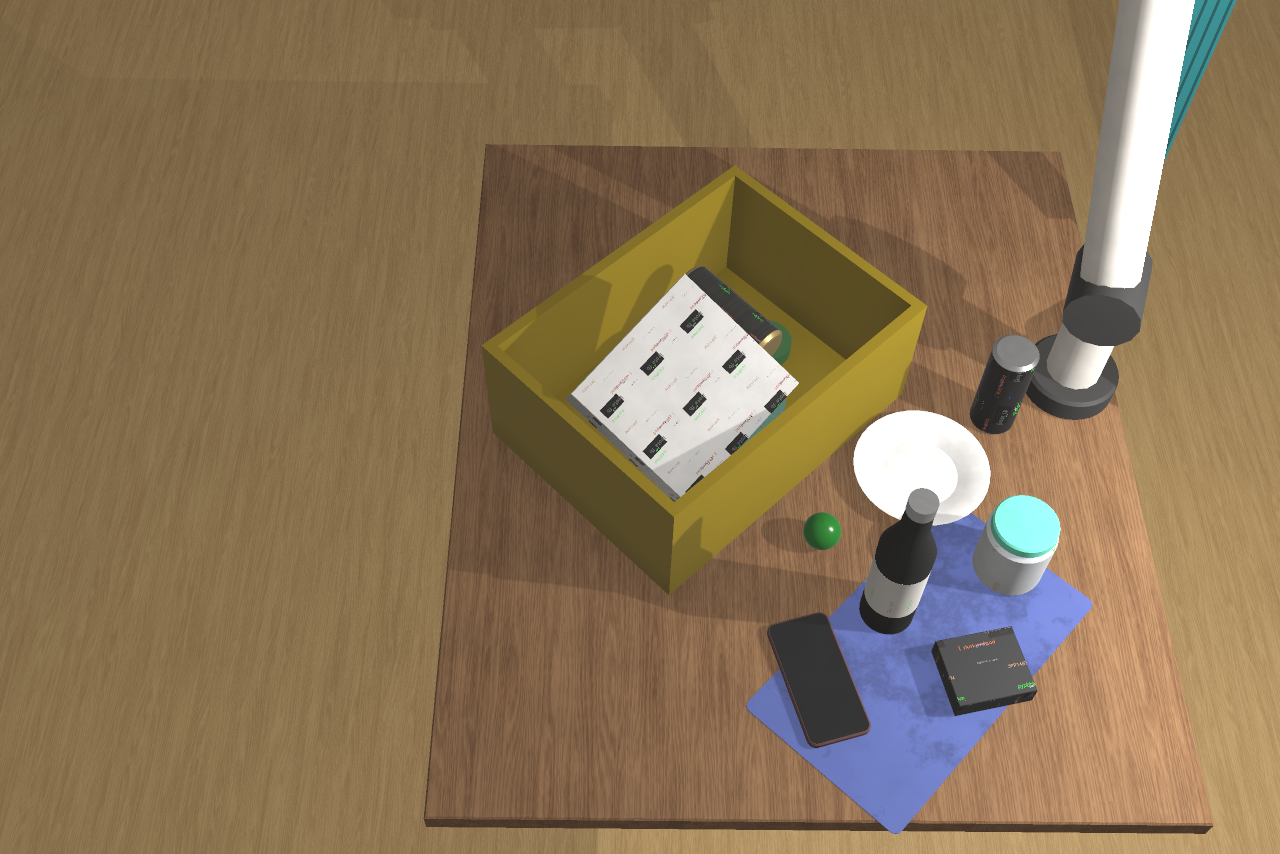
* **farther of the surface at (410, 28) and the phone at pixel (818, 680):** the surface at (410, 28)
* **dist the plate at pixel (921, 462) to the jar at pixel (1016, 545):** 20 cm
* **estimated depth of the plate at pixel (921, 462):** 167 cm
* **further back: the jar at pixel (1016, 545) or the surface at (577, 853):** the surface at (577, 853)
* **straight-line distance the surface at (440, 726) to the ball at pixel (822, 531):** 47 cm
* **shallower of the ball at pixel (822, 531) and the surface at (277, 101):** the ball at pixel (822, 531)
* **farther from camera (the surface at (1011, 631) vs the surface at (793, 357)):** the surface at (793, 357)
